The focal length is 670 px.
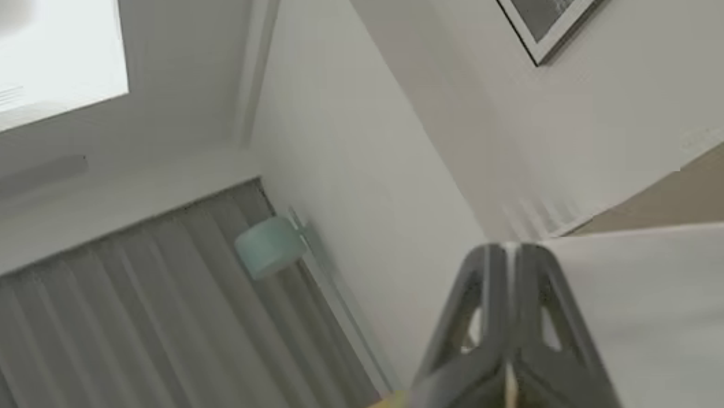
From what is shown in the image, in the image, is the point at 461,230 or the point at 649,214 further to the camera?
the point at 461,230

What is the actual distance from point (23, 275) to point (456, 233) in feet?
7.600

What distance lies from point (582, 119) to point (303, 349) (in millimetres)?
2290

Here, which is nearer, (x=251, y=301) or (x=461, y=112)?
(x=461, y=112)

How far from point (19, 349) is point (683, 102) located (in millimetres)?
3102

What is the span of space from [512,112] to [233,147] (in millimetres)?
2177

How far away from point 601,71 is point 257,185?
8.339 ft

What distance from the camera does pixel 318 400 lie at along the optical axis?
3.563 meters

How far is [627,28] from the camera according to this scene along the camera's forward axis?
59.80 inches

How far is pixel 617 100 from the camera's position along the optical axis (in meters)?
1.628

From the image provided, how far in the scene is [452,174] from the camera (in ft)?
6.611

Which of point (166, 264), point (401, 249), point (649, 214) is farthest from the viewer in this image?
point (166, 264)

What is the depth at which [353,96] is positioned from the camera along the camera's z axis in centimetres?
240.5

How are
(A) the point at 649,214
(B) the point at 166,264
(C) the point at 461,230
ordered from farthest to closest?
(B) the point at 166,264 → (C) the point at 461,230 → (A) the point at 649,214

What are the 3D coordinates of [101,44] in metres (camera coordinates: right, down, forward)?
(-0.949, -0.597, 2.748)

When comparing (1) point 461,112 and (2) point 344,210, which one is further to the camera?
(2) point 344,210

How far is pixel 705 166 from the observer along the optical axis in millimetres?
1156

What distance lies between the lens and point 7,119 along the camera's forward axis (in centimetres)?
285.1

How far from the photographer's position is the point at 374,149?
2.434m

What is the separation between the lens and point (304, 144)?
119.90 inches

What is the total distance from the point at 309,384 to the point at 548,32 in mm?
2437

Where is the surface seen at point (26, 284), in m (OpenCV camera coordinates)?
(-1.532, 0.376, 3.478)

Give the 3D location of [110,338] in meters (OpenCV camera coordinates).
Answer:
(-1.165, 0.642, 3.462)
